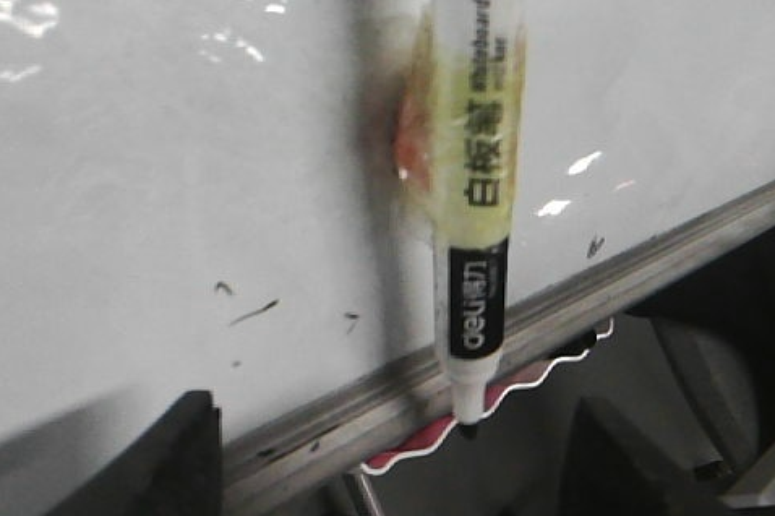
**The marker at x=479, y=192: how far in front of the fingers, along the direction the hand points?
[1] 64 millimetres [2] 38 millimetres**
[1]

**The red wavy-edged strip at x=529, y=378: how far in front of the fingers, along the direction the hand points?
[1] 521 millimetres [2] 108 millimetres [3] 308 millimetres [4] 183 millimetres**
[2]

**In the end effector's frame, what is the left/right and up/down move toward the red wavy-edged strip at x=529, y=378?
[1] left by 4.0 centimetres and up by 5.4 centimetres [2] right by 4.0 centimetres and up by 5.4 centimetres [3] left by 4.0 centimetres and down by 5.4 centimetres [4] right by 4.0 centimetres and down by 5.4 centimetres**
[4]

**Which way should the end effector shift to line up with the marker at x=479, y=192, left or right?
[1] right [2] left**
[1]

